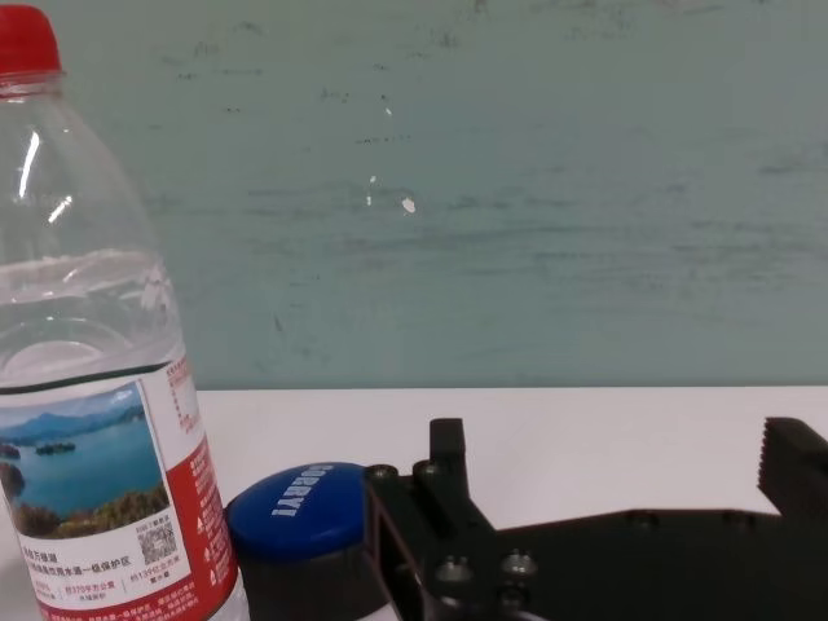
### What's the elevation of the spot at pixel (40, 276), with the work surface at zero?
It's 0.163 m up.

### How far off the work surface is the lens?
It's 0.203 m up.

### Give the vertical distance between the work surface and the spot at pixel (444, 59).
Its height is 0.208 m.

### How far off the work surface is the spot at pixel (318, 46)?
Its height is 0.225 m.

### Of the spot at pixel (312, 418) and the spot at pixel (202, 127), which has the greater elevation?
The spot at pixel (202, 127) is higher.

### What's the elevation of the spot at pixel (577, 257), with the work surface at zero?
Its height is 0.084 m.

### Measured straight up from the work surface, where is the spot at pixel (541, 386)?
It's 0.000 m up.

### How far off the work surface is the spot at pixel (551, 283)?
Its height is 0.068 m.

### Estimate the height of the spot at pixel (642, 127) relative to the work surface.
It's 0.157 m up.

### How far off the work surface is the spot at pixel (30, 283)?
Its height is 0.162 m.

